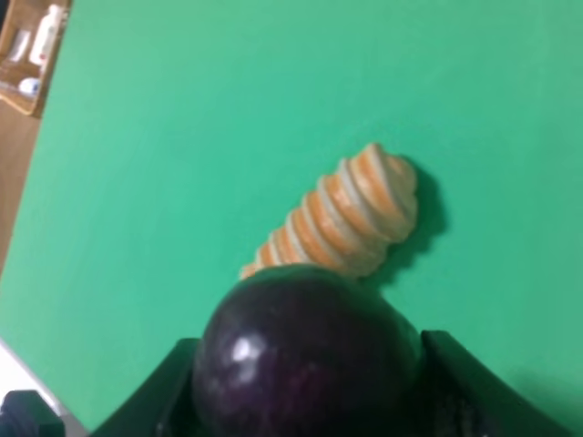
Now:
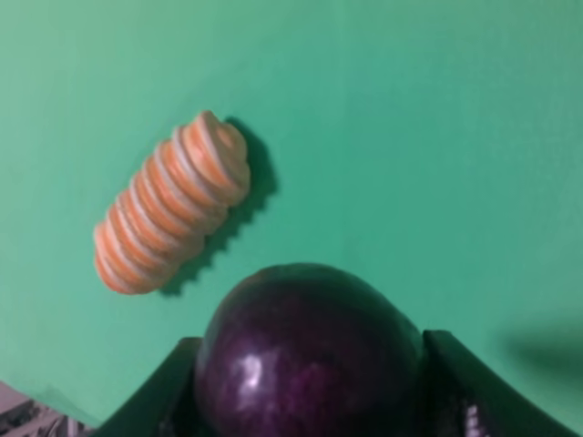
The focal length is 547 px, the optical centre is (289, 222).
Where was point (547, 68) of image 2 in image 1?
out of view
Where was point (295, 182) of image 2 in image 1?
[469, 221]
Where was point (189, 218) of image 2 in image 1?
[345, 249]
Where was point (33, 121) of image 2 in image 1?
[200, 180]
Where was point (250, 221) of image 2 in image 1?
[409, 265]
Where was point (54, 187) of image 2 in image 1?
[207, 240]
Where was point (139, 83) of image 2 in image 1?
[307, 135]
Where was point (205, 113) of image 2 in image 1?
[376, 144]
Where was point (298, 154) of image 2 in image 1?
[474, 190]
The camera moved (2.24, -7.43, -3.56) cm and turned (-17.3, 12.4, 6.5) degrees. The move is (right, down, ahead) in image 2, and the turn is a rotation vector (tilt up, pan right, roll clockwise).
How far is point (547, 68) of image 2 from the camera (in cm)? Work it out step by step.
Match in image 1: out of view, so can't triangulate
Estimated depth ≈ 26.1 cm
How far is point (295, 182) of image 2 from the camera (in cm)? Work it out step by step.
Match in image 1: (469, 221)
Lens distortion: small
Without the rotation = (469, 221) rotated by (17.3, -12.4, -6.5) degrees = (339, 40)
Parallax in y = 40 − 182 = -142 px
Pixels from centre = 40 − 222 = -182 px
Depth = (focal length × move down − pixels from centre × move ahead) ÷ parallax = (547 × (-7.43) − (-182) × (-3.56)) ÷ (-142) = (-4064.21 − 647.92) ÷ (-142) = -4712.13 ÷ (-142) = 33.2 cm
